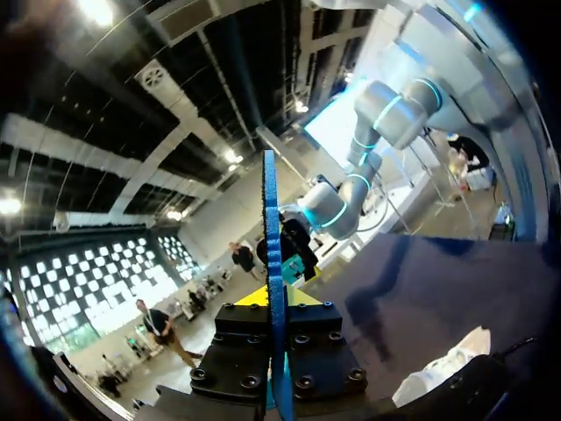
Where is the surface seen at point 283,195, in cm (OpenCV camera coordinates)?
(18.9, -78.5, 739.3)

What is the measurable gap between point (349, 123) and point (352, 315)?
1.920 m

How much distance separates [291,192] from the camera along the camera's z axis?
7.365 meters

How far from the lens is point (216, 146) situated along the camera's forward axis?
6814 mm

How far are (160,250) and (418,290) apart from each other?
32.956 ft

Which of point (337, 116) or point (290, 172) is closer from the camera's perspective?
point (337, 116)

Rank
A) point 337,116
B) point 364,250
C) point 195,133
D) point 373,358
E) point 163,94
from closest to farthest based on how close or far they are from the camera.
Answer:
point 373,358
point 364,250
point 337,116
point 163,94
point 195,133

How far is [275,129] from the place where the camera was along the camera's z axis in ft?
25.543

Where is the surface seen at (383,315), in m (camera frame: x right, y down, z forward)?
(0.332, 0.318, 0.456)

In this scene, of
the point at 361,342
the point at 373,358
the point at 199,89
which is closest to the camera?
the point at 373,358

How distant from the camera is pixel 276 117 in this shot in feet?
23.517

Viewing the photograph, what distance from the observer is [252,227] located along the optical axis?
320.16 inches

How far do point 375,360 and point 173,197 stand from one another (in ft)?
29.598

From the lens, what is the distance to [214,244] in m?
8.330

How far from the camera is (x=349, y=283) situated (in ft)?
2.630

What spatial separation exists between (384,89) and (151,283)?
379.00 inches

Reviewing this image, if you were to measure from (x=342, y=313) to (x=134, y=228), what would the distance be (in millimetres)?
10115

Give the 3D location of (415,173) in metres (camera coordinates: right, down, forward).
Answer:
(2.562, -0.777, 2.710)

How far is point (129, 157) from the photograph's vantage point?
14.668 feet

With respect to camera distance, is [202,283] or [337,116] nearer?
[337,116]

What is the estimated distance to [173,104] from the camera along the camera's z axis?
420.1cm

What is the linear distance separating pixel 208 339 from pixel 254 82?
7.878 metres

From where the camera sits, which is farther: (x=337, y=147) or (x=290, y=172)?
(x=290, y=172)
